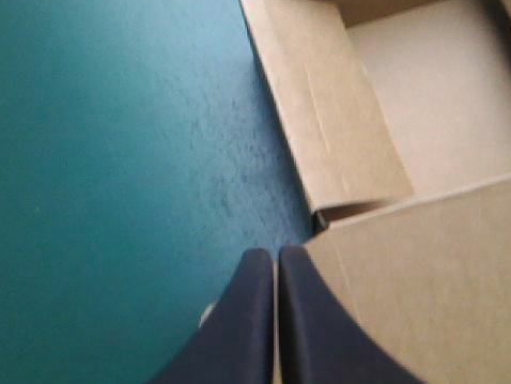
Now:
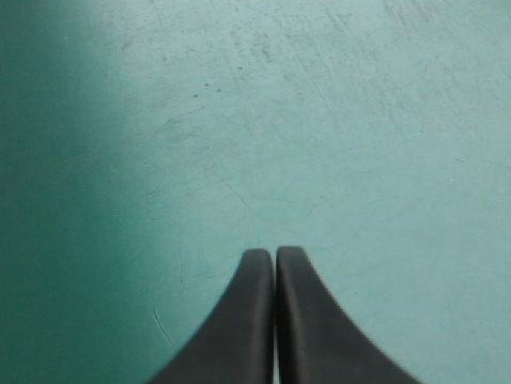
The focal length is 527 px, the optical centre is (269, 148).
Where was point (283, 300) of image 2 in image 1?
on the gripper
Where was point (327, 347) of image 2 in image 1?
on the gripper
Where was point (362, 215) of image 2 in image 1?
out of view
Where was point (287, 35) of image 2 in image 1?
[242, 177]
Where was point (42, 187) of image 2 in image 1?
out of view
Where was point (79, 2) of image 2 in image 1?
[45, 162]
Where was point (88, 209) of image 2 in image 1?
out of view
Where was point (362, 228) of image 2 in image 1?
out of view
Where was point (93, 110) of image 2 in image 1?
[82, 301]
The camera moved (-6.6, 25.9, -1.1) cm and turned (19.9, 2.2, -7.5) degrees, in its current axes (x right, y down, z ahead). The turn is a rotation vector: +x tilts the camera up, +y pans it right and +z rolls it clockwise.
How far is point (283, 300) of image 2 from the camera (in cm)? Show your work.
In image 1: it moves with the camera, so can't triangulate
Depth by eye: about 9.4 cm
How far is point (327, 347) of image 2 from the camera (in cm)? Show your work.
In image 1: it moves with the camera, so can't triangulate
Depth by eye: about 7.7 cm
